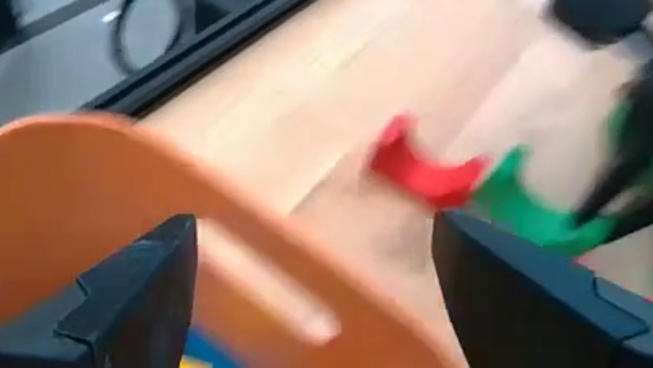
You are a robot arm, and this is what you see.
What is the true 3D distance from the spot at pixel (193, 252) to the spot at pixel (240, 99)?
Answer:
About 25.8 cm
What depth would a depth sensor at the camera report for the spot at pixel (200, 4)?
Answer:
About 85.7 cm
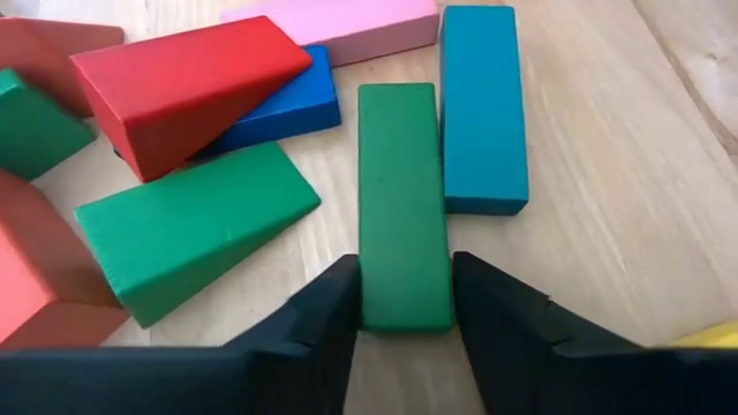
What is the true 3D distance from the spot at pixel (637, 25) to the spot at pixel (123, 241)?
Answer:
About 18.7 cm
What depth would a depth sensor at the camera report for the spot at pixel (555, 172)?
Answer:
About 12.0 cm
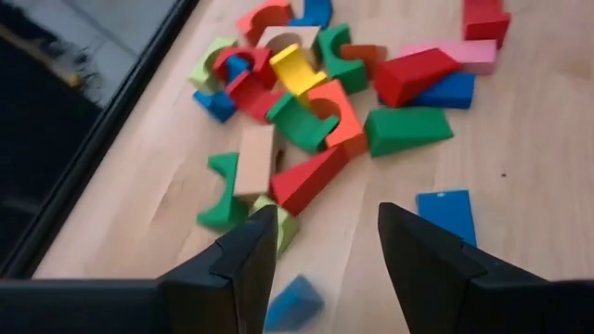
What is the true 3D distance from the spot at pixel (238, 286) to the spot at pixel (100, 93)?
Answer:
About 233.8 cm
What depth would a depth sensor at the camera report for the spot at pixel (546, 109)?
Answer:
About 21.7 cm
